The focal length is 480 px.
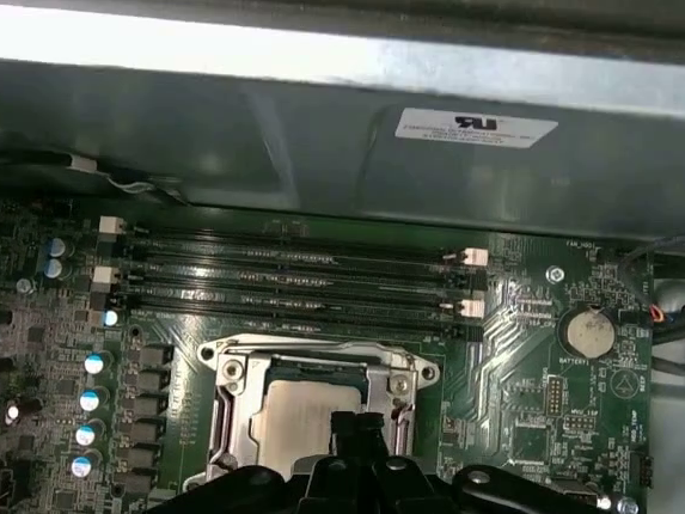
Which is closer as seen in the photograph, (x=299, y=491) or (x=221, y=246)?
(x=299, y=491)

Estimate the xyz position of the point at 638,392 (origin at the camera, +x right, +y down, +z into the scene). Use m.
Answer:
(0.127, 0.058, 0.206)

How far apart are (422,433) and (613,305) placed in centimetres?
10.0

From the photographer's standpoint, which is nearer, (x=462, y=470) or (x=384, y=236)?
(x=462, y=470)

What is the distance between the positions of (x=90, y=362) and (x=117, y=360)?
0.011 m

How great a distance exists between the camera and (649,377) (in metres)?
0.207

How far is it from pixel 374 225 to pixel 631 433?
0.141 meters

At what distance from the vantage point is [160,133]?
12.6 cm

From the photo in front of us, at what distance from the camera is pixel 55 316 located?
0.199 m

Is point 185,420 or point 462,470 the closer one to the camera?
point 462,470

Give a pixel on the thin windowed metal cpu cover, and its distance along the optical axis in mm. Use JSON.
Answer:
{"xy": [318, 360], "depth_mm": 195}

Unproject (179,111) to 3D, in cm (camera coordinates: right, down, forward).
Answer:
(-3.8, -3.4, 10.9)

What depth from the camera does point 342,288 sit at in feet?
0.666

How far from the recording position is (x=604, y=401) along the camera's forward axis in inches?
8.09

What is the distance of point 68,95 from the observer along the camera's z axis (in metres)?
0.104

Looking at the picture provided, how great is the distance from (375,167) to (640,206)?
8.6cm

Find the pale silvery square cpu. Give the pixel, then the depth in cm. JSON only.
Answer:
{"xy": [299, 418], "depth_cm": 19.2}

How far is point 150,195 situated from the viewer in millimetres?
199

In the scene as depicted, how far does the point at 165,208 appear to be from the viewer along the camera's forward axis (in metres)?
0.204
